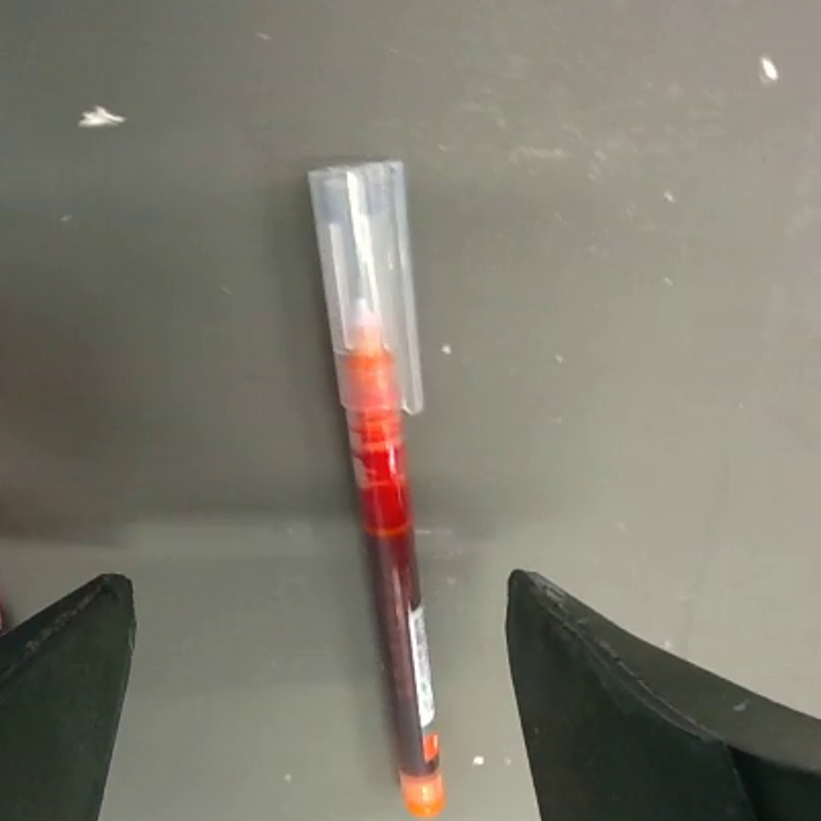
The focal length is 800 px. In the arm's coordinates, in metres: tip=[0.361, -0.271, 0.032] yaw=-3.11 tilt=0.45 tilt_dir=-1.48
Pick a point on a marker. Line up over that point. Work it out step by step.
Marker: at (362, 223)
Going straight down, the gripper lands at: (318, 557)
Error right in the image ≈ 0.008 m
Error up in the image ≈ 0.066 m
Image right, in the arm's axes = (cos(yaw), sin(yaw)) = (cos(-3.11), sin(-3.11)) = (-1.000, -0.032)
Image up, in the arm's axes = (-sin(yaw), cos(yaw)) = (0.032, -1.000)
Move = error right × image right + error up × image up = 0.008 × (-1.000, -0.032) + 0.066 × (0.032, -1.000) = (-0.006, -0.066) m
New position = tip + move = (0.361, -0.271) + (-0.006, -0.066) = (0.355, -0.337) m
Length of the move = √((-0.006)² + (-0.066)²) = 0.066 m
Lined up before moving (within 0.02 m)? 0.066 ≥ 0.02, so no
